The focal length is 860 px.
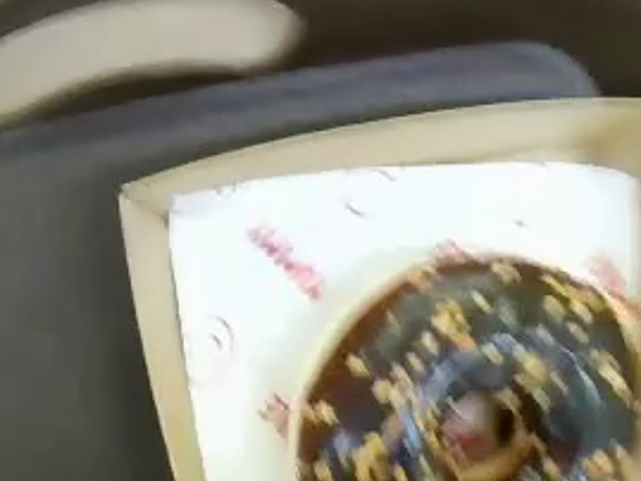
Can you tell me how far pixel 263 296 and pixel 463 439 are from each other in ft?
0.200

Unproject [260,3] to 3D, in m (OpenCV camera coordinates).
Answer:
(-0.016, -0.060, 0.212)

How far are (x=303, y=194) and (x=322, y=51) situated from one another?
38mm

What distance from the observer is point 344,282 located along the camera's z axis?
21.5cm

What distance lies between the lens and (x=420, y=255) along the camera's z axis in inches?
8.41

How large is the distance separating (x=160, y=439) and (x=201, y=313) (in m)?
0.039

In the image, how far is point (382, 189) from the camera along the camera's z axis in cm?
21.3

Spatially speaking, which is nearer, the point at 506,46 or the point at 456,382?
the point at 456,382

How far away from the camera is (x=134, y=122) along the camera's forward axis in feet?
0.719

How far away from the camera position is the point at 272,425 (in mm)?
220

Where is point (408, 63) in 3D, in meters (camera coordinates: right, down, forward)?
(0.022, -0.048, 0.227)

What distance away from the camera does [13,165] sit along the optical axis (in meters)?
0.216

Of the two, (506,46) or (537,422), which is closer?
(537,422)

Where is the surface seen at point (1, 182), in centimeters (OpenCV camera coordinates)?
(-8.3, -1.7, 21.5)

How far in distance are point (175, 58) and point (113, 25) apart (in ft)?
0.061

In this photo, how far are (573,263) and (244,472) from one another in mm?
101

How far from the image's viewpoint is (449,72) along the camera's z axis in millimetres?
229

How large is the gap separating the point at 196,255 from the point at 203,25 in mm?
59

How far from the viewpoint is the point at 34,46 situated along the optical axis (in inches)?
8.36

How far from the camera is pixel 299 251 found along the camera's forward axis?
21.4 cm
